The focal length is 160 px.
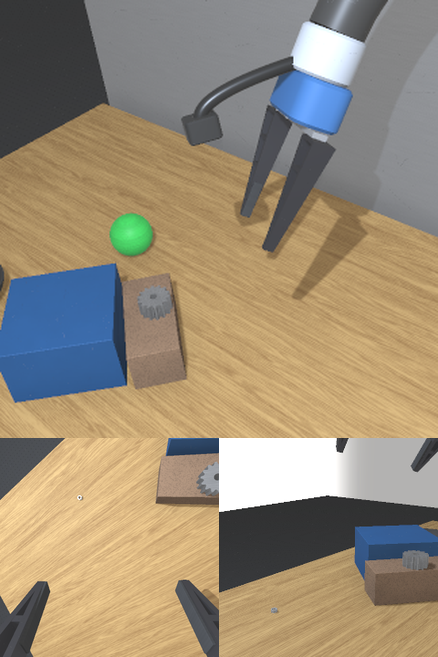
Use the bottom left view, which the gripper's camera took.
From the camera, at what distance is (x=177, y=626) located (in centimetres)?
33.7

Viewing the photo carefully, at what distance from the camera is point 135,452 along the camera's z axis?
0.333 metres

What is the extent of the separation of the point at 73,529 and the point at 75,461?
0.518 feet

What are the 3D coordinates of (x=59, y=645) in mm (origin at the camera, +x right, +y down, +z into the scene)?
(-130, 253, 402)

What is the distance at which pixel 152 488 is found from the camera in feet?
1.085

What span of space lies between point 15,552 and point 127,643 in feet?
1.192

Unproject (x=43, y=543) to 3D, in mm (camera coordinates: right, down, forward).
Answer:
(-169, -11, 393)

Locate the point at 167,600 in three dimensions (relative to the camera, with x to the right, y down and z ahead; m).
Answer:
(0.120, 0.111, 0.338)

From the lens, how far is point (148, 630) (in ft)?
1.150

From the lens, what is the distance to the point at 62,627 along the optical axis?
39.7 cm

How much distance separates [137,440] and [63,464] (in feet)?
0.569

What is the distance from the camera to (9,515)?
0.410m

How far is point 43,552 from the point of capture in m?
0.395

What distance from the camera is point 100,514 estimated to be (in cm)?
35.7

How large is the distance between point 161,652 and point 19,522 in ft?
1.504

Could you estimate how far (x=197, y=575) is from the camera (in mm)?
323
